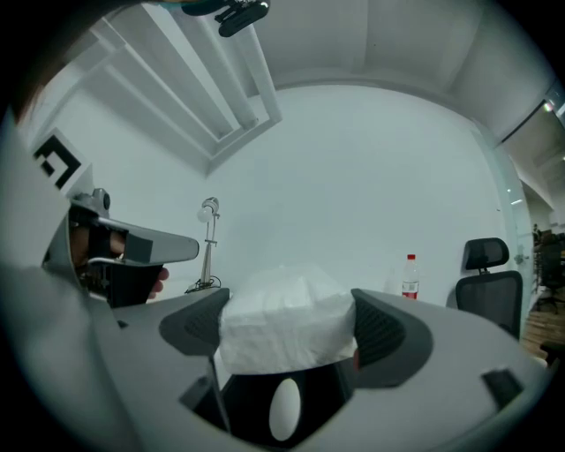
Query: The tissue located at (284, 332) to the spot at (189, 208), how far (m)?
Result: 0.922 m
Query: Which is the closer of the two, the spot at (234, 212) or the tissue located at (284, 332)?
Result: the tissue located at (284, 332)
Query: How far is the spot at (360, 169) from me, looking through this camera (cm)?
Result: 62.1 cm
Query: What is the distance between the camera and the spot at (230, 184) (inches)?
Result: 30.6 in
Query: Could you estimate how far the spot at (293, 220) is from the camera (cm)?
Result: 64.0 cm
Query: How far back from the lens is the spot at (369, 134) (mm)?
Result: 652 mm
